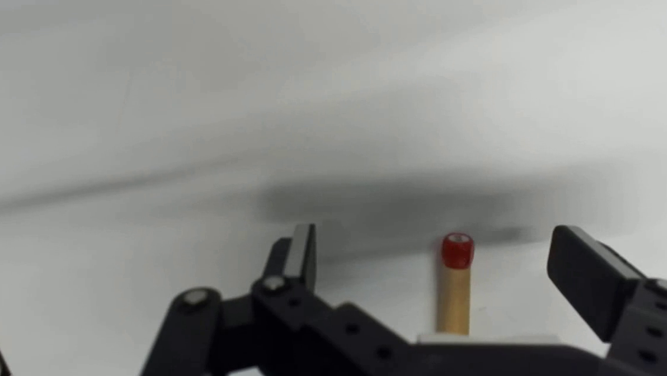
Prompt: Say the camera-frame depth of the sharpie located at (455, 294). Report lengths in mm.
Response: About 185 millimeters from the camera.

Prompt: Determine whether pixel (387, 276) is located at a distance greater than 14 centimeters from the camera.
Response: Yep.

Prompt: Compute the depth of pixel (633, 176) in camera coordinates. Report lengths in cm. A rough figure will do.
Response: Maybe 17 centimeters.

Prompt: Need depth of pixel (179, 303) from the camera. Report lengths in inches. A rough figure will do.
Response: 4 inches.

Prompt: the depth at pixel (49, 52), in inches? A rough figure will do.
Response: The camera is 7 inches from pixel (49, 52).

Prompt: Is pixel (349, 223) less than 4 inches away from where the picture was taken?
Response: Nope.

